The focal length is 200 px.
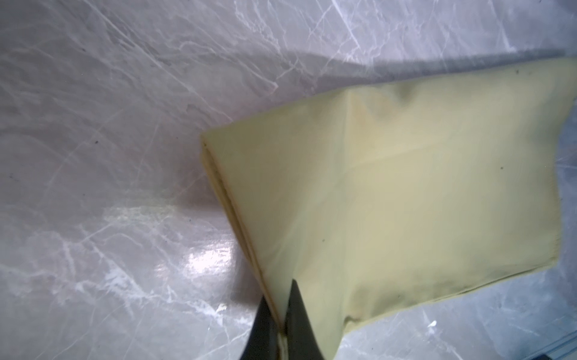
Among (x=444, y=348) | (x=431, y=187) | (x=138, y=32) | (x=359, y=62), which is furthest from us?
(x=444, y=348)

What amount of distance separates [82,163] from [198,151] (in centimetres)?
6.0

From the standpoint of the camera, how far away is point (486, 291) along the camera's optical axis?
260 millimetres

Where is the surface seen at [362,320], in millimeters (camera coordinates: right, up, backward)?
(79, -131, -196)

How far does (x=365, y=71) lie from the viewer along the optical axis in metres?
0.153

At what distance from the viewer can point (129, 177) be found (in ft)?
0.387

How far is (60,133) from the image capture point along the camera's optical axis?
0.105m

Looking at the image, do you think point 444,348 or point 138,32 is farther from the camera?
point 444,348

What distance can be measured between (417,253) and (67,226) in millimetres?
267

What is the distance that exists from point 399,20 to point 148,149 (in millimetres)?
198

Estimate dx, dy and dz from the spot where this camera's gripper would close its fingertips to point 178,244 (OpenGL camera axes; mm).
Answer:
(-67, 9, -39)

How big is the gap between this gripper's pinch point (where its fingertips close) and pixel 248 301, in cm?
7.7

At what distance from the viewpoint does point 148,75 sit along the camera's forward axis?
0.369 feet

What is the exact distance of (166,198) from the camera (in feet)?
0.413

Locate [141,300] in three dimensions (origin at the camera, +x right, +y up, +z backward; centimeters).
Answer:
(-9.1, -7.6, -13.2)

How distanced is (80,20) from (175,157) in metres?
0.075

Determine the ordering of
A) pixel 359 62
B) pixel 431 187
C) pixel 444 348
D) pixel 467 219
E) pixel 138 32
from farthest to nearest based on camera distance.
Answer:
pixel 444 348
pixel 467 219
pixel 431 187
pixel 359 62
pixel 138 32

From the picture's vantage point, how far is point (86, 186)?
0.369ft

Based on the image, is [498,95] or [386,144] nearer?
[386,144]

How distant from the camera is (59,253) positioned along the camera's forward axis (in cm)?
11.4

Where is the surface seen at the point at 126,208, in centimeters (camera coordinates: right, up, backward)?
(-9.2, -1.8, -12.0)

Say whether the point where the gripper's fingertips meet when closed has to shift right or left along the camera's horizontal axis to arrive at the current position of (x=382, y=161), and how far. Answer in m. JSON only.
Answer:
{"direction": "right", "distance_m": 0.082}

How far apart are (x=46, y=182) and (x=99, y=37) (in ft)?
0.251

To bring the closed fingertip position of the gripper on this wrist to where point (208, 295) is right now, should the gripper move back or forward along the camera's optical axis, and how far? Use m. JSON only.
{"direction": "forward", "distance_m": 0.051}

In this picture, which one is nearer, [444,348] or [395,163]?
[395,163]

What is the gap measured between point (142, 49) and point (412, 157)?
201 mm

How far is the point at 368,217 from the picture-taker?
16.8 cm
